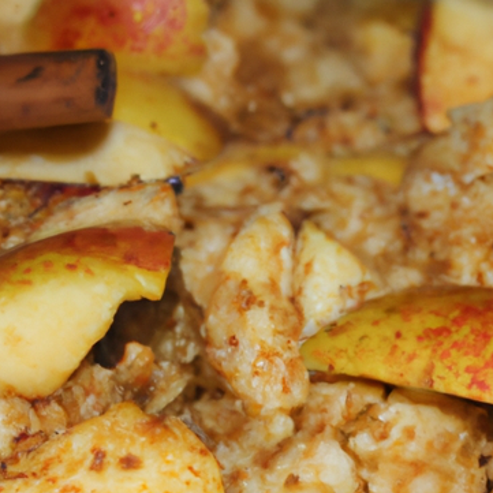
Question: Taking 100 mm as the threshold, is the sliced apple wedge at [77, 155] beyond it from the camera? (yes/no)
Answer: Yes.

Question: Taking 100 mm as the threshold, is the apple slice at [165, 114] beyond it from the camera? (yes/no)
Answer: Yes.

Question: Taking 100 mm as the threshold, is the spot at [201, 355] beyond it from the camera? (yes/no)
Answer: Yes.

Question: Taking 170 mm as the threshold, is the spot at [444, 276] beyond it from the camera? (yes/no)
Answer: Yes.

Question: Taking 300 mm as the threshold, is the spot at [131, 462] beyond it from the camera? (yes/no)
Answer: No.

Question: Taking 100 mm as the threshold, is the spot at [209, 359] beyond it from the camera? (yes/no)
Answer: Yes.

